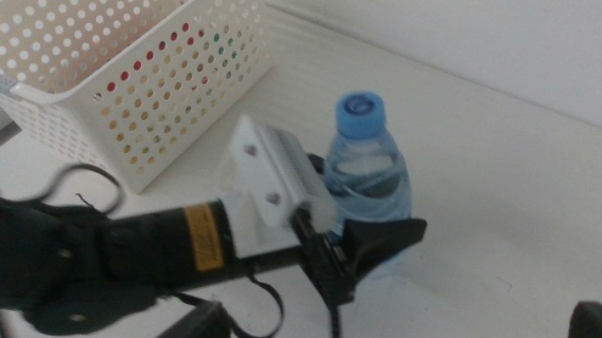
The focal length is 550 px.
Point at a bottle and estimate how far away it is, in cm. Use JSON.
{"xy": [366, 176], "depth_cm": 37.0}
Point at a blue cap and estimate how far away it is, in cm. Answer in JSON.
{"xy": [361, 105], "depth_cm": 35.3}
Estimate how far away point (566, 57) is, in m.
0.535
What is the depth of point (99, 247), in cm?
30.6
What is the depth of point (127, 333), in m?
0.455
